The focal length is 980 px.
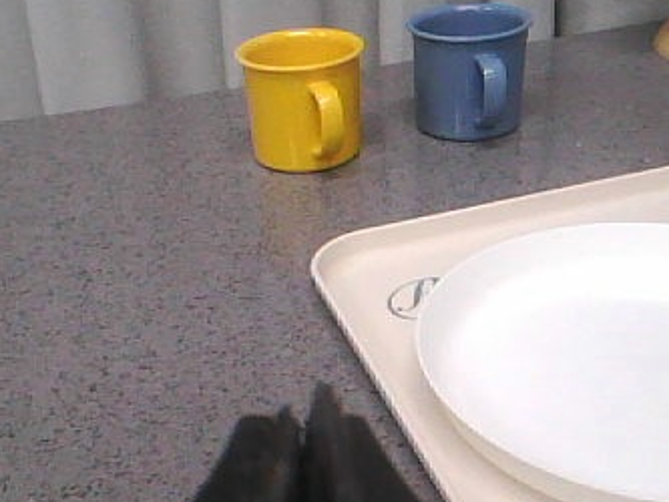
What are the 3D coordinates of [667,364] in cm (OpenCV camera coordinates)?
(13.4, 4.6, 40.1)

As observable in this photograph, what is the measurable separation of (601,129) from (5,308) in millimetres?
383

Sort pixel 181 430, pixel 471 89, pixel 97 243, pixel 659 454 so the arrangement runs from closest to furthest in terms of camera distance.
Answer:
pixel 659 454, pixel 181 430, pixel 97 243, pixel 471 89

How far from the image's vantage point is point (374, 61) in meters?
0.788

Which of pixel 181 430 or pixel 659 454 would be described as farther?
pixel 181 430

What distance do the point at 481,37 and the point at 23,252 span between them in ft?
0.957

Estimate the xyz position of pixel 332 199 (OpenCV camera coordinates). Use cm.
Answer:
(-0.1, -2.9, 56.5)

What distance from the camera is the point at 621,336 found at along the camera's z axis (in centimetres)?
42.0

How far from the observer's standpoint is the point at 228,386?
16.05 inches

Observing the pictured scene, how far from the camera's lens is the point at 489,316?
43.4 cm

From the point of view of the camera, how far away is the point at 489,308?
17.23 inches

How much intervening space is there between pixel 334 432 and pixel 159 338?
33.9 centimetres

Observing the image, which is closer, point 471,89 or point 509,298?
point 509,298

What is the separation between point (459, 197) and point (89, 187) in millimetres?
224

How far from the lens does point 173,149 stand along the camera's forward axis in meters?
0.648

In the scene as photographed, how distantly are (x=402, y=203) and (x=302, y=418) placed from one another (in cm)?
19.8

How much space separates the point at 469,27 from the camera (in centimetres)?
65.1

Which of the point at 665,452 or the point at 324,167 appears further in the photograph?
the point at 324,167

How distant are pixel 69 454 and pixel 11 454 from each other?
0.077 ft

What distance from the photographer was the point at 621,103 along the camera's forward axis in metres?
0.675

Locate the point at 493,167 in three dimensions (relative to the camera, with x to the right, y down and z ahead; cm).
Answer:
(9.5, -5.0, 59.3)

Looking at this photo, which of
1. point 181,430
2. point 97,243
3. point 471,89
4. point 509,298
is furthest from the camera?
point 471,89

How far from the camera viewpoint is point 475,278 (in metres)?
0.442
